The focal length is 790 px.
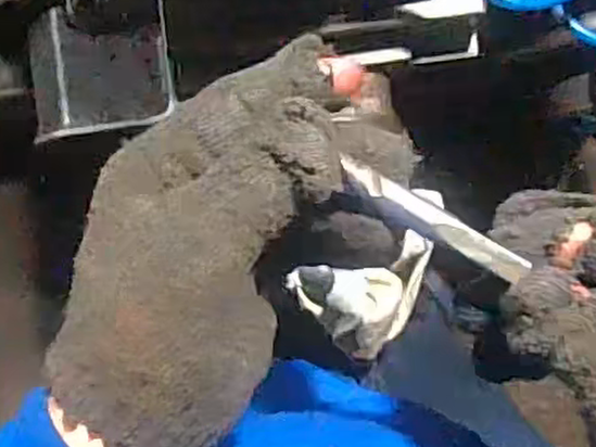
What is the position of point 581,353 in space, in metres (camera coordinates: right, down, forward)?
(0.094, 0.043, 0.266)

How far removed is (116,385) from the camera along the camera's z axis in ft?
0.846

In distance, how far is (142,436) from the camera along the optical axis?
0.264 meters

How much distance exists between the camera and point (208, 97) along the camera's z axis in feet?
0.925

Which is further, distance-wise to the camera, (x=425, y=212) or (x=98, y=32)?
(x=98, y=32)

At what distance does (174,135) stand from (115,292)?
60 mm

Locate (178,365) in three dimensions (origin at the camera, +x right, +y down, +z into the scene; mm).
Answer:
(-40, 47, 260)

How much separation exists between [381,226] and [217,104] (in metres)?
0.074

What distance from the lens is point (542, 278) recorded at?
26.8cm

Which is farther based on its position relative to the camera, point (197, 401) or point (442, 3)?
point (442, 3)

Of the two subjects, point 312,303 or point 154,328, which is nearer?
point 154,328

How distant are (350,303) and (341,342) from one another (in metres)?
0.061

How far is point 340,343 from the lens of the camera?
570mm

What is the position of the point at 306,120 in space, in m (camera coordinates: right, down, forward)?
(0.003, -0.034, 0.262)

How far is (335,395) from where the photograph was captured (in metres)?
0.483

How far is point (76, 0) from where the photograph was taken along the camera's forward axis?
58.6 cm

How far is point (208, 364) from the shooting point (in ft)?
0.878

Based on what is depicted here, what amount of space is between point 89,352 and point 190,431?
0.045m

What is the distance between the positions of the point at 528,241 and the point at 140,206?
5.31 inches

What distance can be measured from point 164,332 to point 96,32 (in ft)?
1.289

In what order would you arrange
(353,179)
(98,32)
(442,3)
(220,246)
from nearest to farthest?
(220,246) → (353,179) → (442,3) → (98,32)

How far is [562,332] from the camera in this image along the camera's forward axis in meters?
0.267

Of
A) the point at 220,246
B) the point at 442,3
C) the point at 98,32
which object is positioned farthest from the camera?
the point at 98,32
